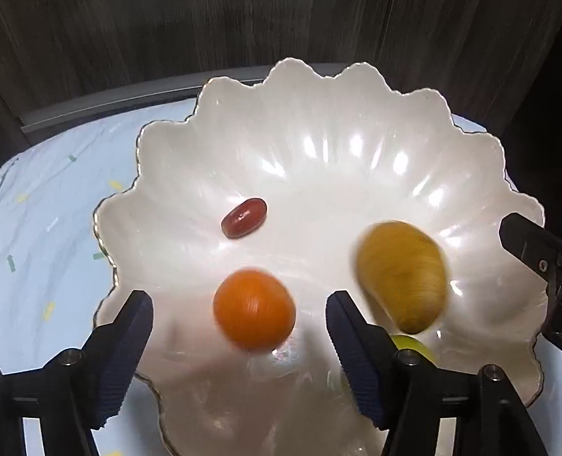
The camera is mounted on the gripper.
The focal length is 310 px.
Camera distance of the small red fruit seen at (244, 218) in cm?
Roughly 20.2 centimeters

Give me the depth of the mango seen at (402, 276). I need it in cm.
Roughly 16.7 centimeters

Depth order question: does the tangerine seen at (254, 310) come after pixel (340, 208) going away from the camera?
Nope

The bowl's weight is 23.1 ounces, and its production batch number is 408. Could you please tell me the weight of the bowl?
23.1 ounces

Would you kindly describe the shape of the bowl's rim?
The rim is roughly round with a wavy, scalloped edge.

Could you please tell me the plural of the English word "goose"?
Geese

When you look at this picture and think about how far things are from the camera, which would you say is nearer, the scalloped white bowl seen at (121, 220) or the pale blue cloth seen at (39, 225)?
The scalloped white bowl

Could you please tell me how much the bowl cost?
Sorry, I can't tell from the photo.

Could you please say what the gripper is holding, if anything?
The gripper's fingers are open and it doesn't appear to be holding anything.

